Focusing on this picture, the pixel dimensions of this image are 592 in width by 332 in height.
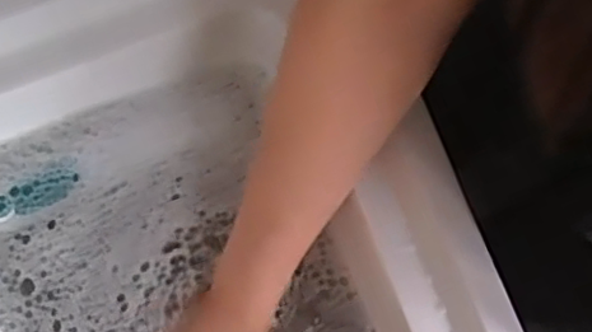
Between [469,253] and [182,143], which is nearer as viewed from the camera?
[469,253]

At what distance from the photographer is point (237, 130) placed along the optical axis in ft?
1.802

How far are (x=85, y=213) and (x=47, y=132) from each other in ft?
0.219

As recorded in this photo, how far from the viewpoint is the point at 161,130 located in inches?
21.36

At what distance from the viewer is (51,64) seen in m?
0.506

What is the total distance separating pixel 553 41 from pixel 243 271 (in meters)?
0.274

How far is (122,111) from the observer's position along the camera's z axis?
21.50 inches

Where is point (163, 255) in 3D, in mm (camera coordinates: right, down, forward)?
(-93, 63, 523)

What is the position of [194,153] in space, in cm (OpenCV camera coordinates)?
(-7.4, -0.9, 54.3)

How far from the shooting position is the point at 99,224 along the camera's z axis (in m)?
0.527

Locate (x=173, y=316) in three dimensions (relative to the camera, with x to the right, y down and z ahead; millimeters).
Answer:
(-85, 104, 515)

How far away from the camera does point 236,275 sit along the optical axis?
0.483 metres

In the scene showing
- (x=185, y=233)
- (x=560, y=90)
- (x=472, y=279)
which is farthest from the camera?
(x=185, y=233)

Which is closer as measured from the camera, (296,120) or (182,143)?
(296,120)

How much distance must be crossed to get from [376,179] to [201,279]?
0.472 feet

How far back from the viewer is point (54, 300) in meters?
0.512

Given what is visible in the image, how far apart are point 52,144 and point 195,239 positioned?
127mm

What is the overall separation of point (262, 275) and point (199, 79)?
0.540 feet

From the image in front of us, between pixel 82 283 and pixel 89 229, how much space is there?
0.039m

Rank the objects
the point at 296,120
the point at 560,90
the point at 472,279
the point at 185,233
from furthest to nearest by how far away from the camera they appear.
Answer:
the point at 185,233
the point at 472,279
the point at 296,120
the point at 560,90

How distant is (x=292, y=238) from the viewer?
0.467 meters

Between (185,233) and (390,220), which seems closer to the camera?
(390,220)

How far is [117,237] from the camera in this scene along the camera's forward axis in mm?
525
